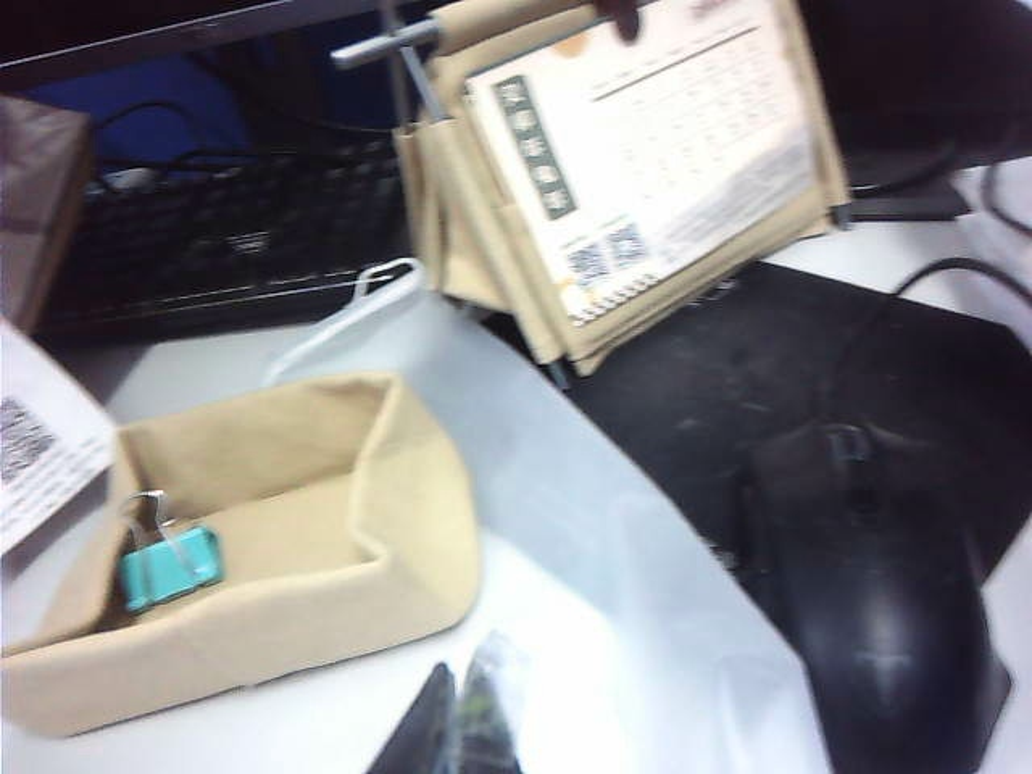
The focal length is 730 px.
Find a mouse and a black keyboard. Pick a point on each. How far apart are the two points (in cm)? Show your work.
Mouse: at (858, 557), depth ≈ 18.9 cm
Black keyboard: at (266, 241), depth ≈ 43.2 cm
Difference across the image ≈ 27.0 cm
Depth difference = 43.2 - 18.9 = 24.3 cm
Straight-line distance = √(difference across the image² + depth difference²) = √(27.0² + 24.3²) = 36.3 cm
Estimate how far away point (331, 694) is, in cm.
22.9
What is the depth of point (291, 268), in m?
0.41
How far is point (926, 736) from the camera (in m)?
0.17
